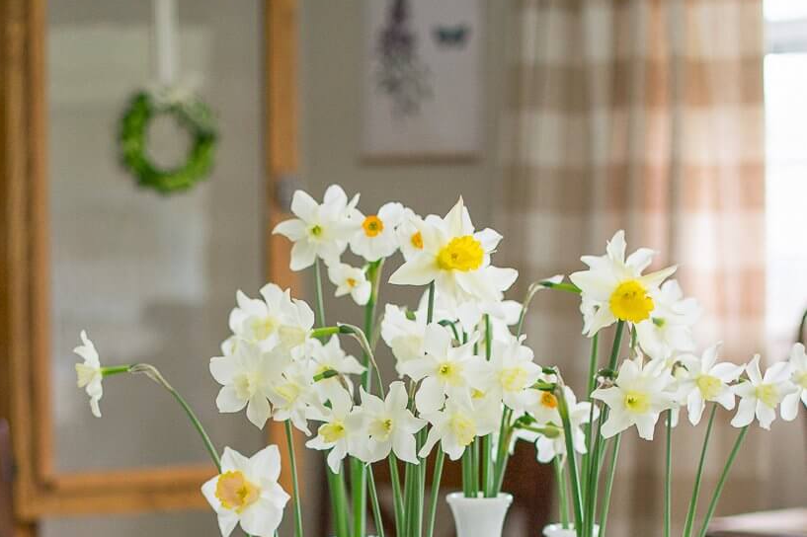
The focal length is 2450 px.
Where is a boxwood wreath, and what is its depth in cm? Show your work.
Position in the image: (185, 119)
Endpoints: (127, 105), (206, 177)
Span in pixels = √((206 − 127)² + (177 − 105)²) = 107 px
True span ≈ 16.3 cm
Distance from the camera = focal length × true span ÷ span in pixels = 2450 × 16.3 ÷ 107 = 373.2 cm
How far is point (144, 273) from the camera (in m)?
3.775
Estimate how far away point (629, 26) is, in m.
3.580
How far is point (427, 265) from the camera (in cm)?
162.7
